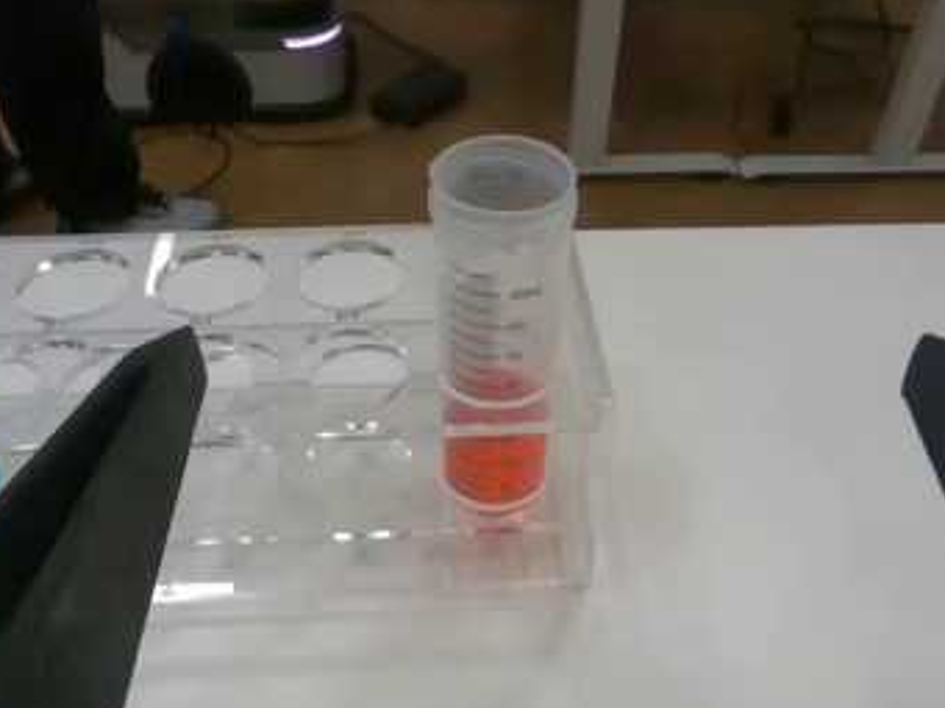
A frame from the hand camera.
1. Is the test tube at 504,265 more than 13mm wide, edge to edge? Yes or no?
Yes
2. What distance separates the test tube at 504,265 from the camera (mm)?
177
